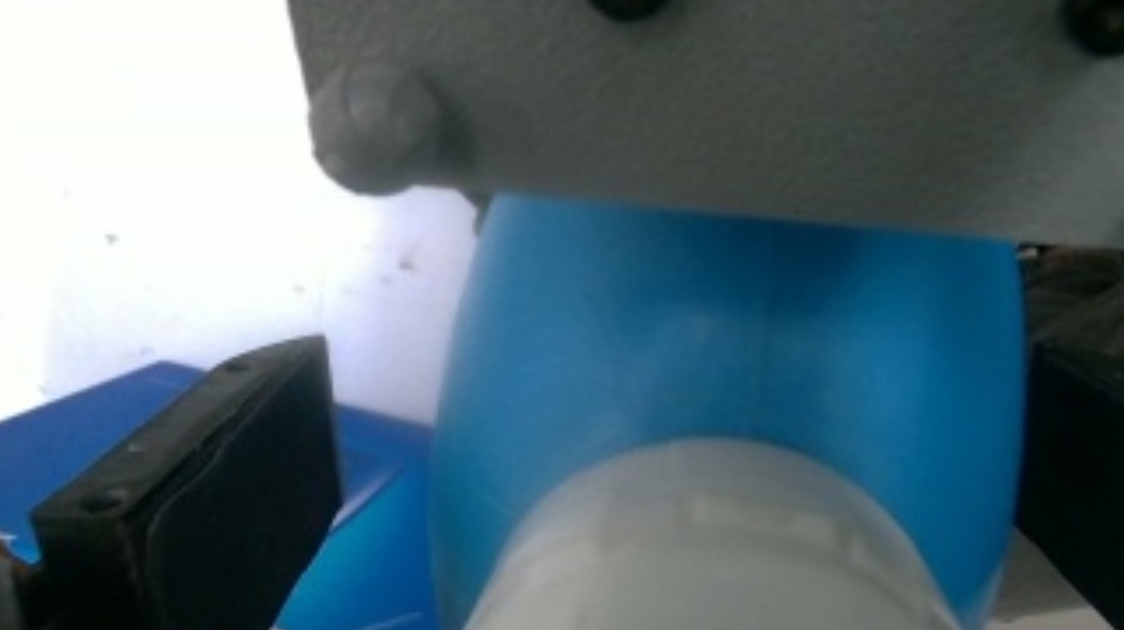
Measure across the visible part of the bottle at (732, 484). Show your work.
True size ≈ 6.1 cm
Endpoints: (436, 464), (1009, 503)
Size in pixels = √((1009 - 436)² + (503 - 464)²) = 574 px
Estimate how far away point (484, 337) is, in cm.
8.3
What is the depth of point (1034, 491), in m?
0.090
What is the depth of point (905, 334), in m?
0.073
